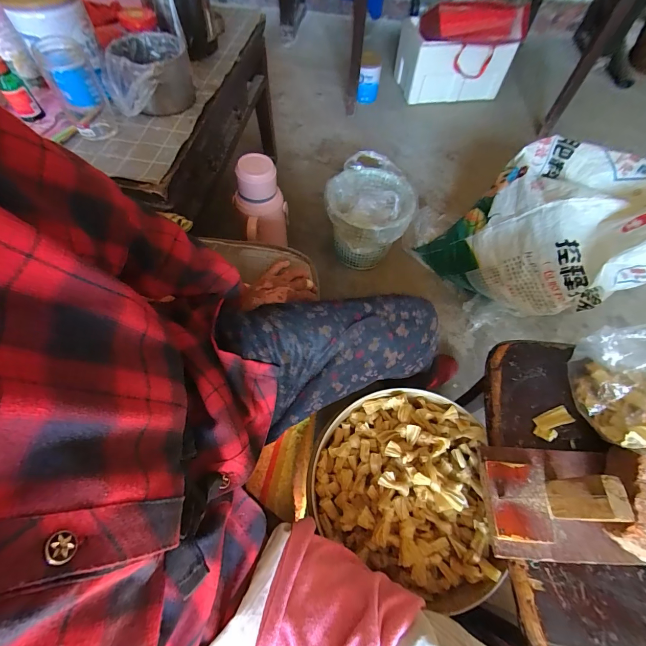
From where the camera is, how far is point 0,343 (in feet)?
0.566

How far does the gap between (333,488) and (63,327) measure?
0.433 meters

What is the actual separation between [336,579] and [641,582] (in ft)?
1.128

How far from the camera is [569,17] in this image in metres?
1.911

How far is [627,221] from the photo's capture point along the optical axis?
2.203ft

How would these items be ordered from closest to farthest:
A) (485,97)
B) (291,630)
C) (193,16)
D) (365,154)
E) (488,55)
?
(291,630) < (193,16) < (365,154) < (488,55) < (485,97)

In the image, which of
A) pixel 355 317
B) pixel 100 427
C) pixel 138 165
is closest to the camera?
pixel 100 427

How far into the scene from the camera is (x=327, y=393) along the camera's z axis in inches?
18.05

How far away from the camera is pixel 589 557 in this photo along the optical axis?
37.1 centimetres

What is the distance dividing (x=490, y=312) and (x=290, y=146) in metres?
1.115

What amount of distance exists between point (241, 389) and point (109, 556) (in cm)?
22.4

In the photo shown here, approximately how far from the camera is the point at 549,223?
748mm

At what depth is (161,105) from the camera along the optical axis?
2.272 feet

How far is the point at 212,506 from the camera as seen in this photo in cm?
31.9

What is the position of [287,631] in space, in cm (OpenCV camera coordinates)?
(-3.4, 29.9, 32.2)

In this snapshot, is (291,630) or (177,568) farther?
(291,630)

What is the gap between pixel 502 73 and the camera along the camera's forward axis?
4.941 feet

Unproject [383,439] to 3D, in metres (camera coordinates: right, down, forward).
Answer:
(0.096, 0.184, 0.523)

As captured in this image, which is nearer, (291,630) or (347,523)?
(291,630)

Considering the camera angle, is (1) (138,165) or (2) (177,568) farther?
(1) (138,165)

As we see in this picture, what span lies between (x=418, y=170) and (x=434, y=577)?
1.432 m

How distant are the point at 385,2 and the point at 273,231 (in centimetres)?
216.9

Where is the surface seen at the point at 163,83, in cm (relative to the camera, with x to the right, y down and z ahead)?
(-31.7, -47.6, 65.9)
